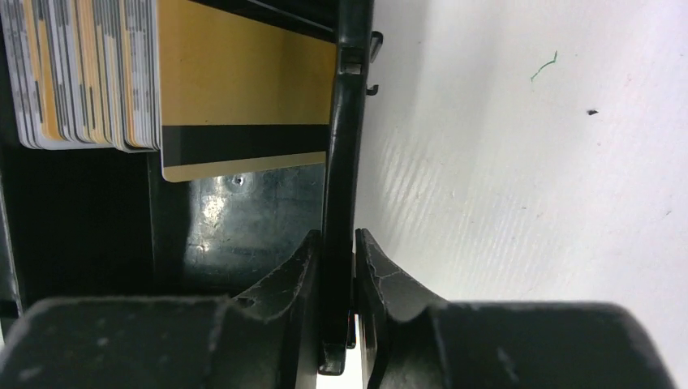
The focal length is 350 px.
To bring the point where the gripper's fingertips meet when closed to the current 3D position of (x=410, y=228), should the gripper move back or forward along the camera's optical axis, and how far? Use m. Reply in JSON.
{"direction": "forward", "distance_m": 0.042}

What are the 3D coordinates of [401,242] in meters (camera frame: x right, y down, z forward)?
(0.033, 0.026, 0.194)

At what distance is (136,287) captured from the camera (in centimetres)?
19.1

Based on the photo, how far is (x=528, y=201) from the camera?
18.7 cm

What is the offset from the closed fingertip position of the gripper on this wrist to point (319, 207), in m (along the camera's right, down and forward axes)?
(-0.011, -0.010, 0.042)

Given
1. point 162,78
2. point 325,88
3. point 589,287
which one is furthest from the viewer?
point 589,287

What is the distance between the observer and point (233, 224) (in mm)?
196

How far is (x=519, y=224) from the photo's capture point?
19.0 cm

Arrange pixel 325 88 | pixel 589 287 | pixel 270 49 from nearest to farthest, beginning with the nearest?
pixel 270 49
pixel 325 88
pixel 589 287

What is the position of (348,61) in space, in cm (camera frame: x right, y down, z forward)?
(0.2, -3.9, 10.1)

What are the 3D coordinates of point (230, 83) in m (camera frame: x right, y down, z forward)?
(-0.037, -0.037, 0.115)

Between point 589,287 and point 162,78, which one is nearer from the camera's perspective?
point 162,78

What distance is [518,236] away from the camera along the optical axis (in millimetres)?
192

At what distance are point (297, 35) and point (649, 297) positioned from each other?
236 mm

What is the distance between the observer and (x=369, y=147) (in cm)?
18.2

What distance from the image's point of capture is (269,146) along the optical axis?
135 millimetres

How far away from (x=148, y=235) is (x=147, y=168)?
37 mm

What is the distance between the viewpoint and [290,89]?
135mm

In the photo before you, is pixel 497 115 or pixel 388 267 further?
pixel 497 115

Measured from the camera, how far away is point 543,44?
0.168 m

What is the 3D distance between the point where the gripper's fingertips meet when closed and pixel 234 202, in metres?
0.074

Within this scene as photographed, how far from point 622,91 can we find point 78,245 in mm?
267

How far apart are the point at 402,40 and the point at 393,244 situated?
105mm

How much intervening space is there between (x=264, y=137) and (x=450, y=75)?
0.326 ft

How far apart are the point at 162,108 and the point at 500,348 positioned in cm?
10.3

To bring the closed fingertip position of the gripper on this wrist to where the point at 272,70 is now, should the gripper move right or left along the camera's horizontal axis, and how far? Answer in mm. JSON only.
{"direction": "left", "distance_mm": 24}

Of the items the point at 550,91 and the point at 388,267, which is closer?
the point at 388,267
